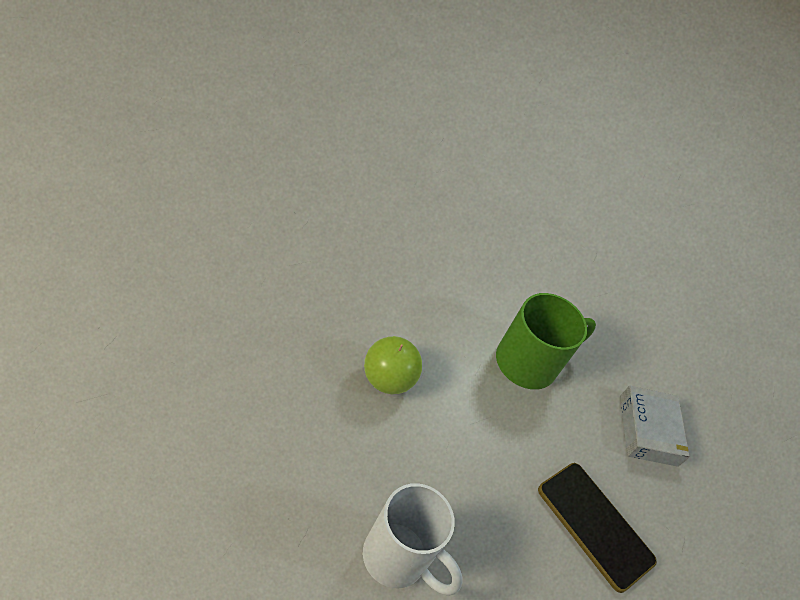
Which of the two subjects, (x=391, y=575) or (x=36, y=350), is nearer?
(x=391, y=575)

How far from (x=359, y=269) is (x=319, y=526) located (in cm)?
36.6

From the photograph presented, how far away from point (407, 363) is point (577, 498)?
0.254 metres

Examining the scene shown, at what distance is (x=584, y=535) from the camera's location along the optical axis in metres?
0.844

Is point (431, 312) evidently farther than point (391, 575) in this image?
Yes

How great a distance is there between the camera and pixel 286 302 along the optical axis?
0.955 metres

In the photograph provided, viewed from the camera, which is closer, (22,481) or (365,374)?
(22,481)

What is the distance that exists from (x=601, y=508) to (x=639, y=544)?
5.6 centimetres

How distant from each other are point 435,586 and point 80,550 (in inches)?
13.60

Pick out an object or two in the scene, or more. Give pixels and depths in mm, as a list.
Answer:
- mug [551,327]: 986 mm
- box [653,426]: 939 mm

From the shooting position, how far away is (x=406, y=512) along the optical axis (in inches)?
30.65

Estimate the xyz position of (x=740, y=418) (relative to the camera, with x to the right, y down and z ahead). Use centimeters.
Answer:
(46.5, 16.2, 102.0)

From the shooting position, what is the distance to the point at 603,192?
1257 mm

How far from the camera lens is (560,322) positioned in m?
0.971

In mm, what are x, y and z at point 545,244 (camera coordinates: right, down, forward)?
(222, -85, 1142)

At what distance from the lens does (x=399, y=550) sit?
2.281ft

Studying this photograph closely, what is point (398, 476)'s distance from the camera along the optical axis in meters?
0.843

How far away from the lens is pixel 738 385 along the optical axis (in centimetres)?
105.7
